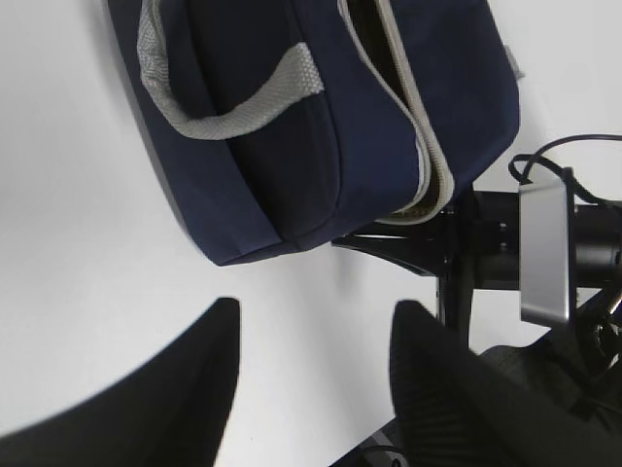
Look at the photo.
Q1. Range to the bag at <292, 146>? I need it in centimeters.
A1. 21.6

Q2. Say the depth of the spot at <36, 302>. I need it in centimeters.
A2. 32.8

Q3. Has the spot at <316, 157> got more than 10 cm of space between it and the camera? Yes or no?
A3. yes

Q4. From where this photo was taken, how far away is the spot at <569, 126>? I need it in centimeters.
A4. 56.7

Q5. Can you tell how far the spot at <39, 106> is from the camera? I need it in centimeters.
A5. 34.6

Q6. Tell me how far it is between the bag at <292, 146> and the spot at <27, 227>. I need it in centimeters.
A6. 22.3

